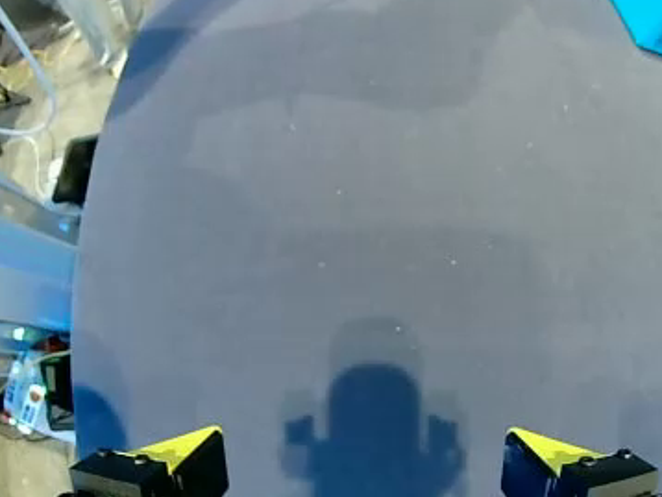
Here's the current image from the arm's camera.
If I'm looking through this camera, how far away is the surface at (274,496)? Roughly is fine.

approximately 26 cm

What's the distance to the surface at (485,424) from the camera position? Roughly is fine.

approximately 25 cm

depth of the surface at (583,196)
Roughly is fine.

approximately 29 cm

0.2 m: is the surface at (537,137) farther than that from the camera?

yes

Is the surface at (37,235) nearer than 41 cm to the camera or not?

no

